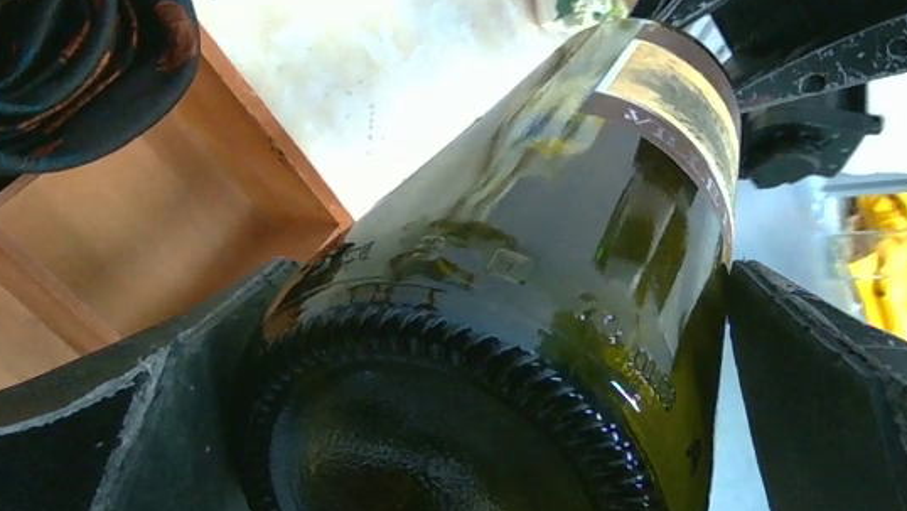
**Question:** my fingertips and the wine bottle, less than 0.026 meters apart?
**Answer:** No

